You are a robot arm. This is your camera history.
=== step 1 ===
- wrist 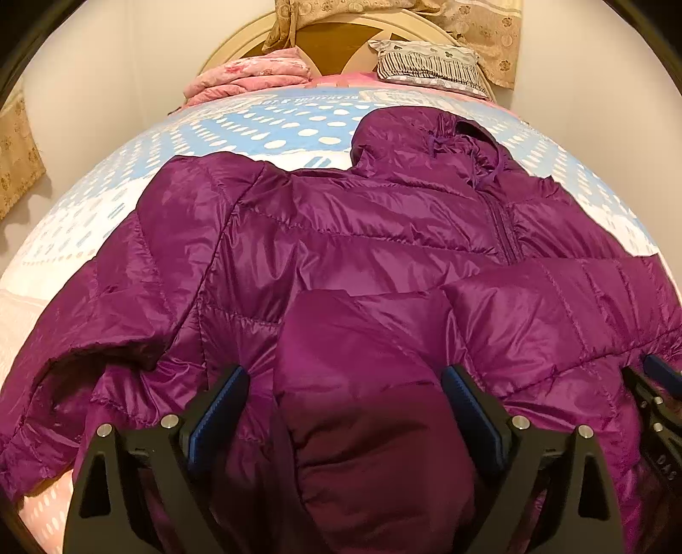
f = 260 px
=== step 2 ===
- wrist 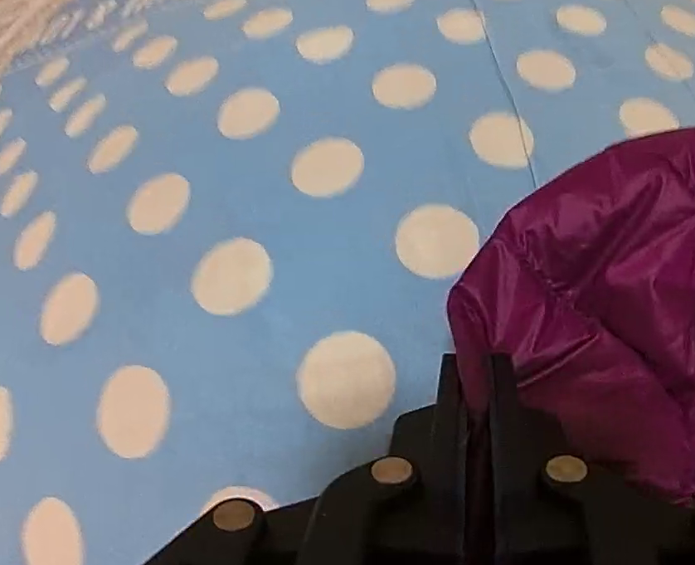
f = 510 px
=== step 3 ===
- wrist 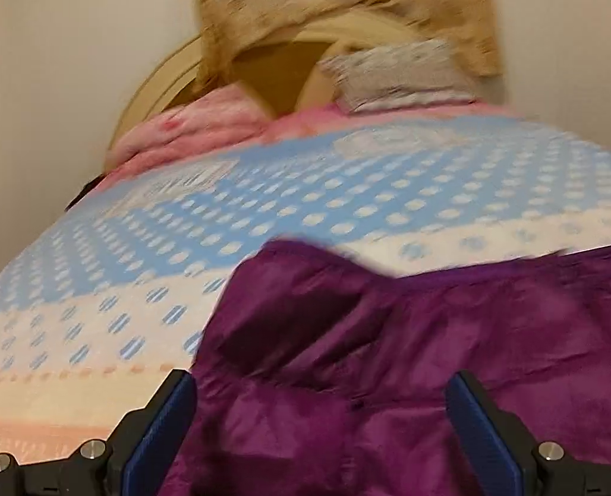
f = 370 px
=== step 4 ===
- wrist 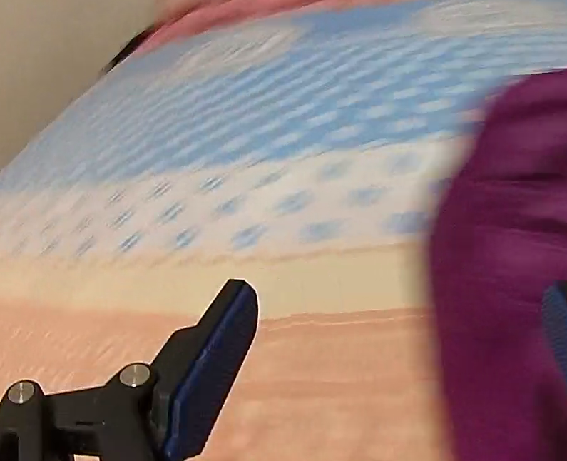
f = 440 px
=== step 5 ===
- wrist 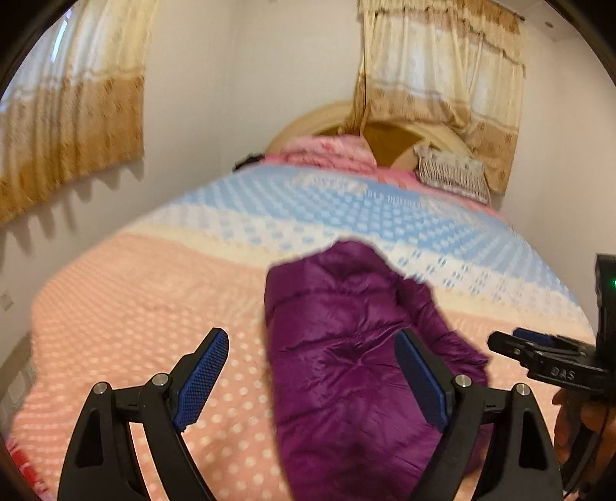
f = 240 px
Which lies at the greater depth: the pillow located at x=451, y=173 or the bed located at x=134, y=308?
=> pillow
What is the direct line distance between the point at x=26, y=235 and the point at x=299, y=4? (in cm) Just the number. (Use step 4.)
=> 98.5
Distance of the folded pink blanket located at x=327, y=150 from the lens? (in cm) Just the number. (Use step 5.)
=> 128.5
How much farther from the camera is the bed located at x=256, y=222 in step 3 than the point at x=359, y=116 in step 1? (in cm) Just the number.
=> 15.2
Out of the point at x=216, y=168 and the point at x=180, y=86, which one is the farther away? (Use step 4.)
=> point at x=180, y=86
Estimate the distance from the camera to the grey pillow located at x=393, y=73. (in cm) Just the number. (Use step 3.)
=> 135.2
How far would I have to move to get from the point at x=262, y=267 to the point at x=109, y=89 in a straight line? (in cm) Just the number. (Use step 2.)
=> 19.4
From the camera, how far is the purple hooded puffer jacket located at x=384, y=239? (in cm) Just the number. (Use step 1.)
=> 14.7
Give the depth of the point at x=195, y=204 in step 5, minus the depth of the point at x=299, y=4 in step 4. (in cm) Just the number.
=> -50.0
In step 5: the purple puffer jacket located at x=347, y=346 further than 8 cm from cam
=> Yes
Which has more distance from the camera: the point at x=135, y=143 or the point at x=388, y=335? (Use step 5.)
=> point at x=135, y=143
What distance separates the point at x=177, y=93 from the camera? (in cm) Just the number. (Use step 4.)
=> 81.6
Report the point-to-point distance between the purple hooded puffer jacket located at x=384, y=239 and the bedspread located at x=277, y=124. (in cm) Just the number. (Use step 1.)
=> 37.6
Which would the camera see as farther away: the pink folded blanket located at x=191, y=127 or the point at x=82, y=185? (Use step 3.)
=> point at x=82, y=185
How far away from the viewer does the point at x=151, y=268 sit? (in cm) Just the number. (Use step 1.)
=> 11.7
